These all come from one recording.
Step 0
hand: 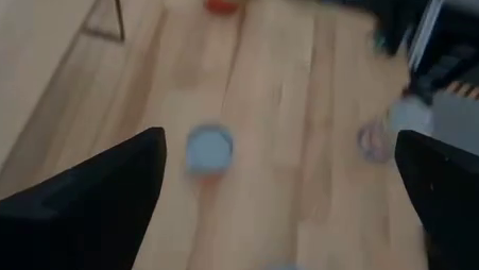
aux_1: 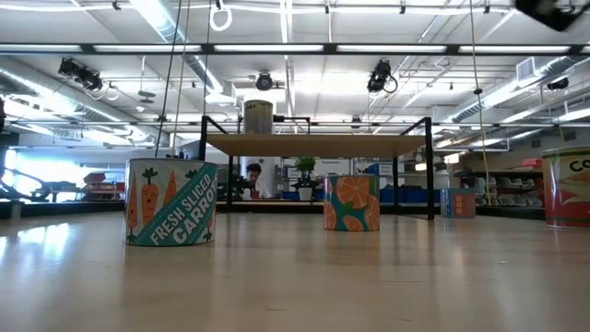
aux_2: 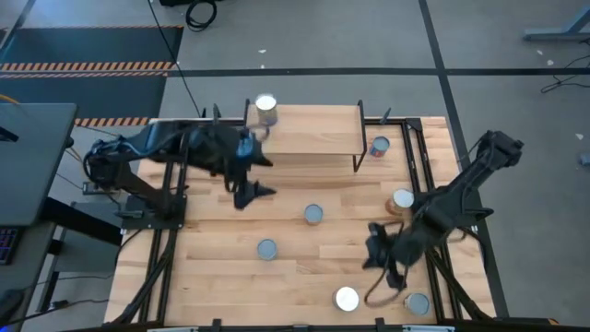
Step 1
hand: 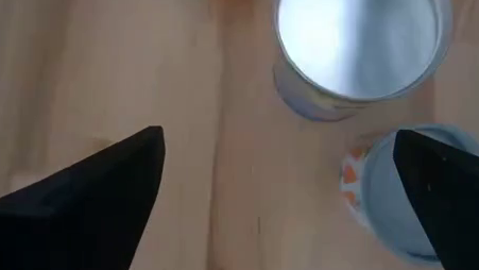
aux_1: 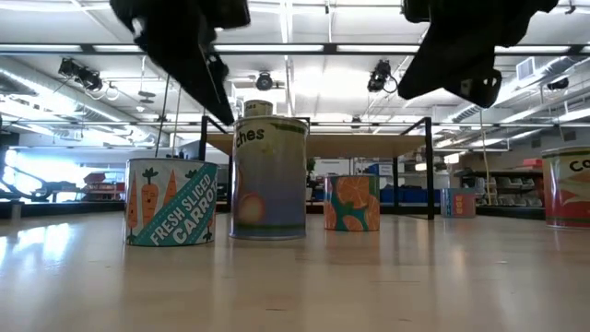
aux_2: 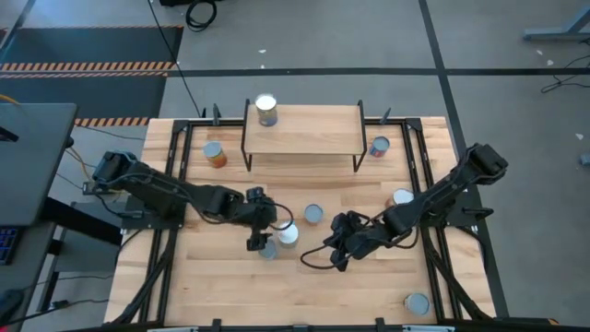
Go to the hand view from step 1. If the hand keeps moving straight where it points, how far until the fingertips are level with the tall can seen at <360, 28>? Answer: 0.033 metres
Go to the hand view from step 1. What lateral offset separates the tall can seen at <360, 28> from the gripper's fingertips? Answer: right by 0.029 metres
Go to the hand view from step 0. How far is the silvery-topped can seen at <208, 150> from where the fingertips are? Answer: 0.357 metres
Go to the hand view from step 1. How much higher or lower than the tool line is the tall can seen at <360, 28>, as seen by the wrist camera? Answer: up by 0.032 metres
